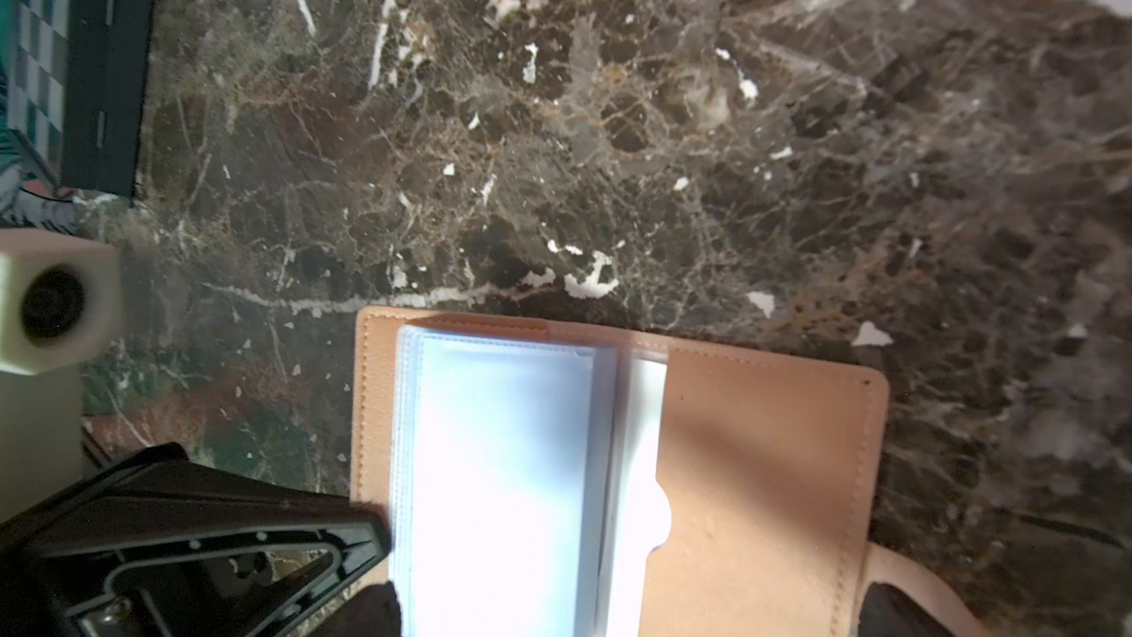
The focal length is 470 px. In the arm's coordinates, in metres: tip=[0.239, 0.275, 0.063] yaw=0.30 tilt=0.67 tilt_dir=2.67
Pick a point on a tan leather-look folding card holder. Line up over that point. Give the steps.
Tan leather-look folding card holder: at (766, 564)
Where the gripper would land: (703, 529)
Offset right in the picture ≈ 0.017 m
Offset up in the picture ≈ -0.005 m
Picture right, in the arm's axes = (cos(yaw), sin(yaw)) = (cos(0.30), sin(0.30)) = (0.955, 0.296)
Picture up, in the arm's axes = (-sin(yaw), cos(yaw)) = (-0.296, 0.955)
Move = offset right * picture right + offset up * picture up = 0.017 * (0.955, 0.296) + (-0.005) * (-0.296, 0.955) = (0.018, 0.000) m
New position = tip + move = (0.239, 0.275) + (0.018, 0.000) = (0.257, 0.275) m
Length of the move = sqrt(0.018^2 + 0.000^2) = 0.018 m
Lined up already (within 0.02 m)? 0.018 < 0.02, so yes
